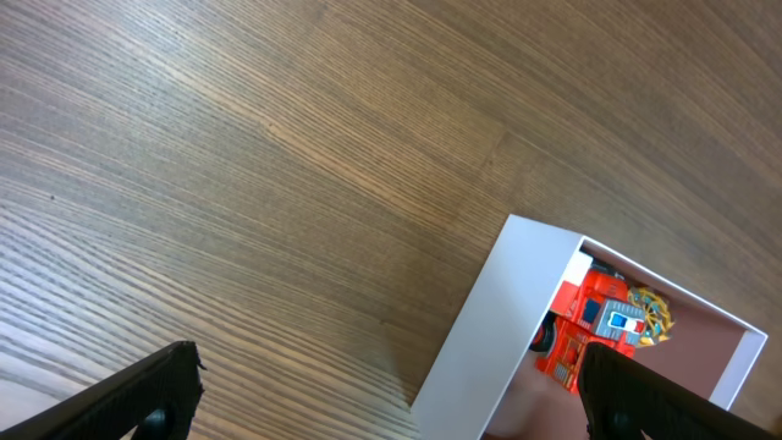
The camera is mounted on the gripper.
lateral correction for the red toy vehicle:
Right
forward reach from fingertips to the red toy vehicle:
0.163 m
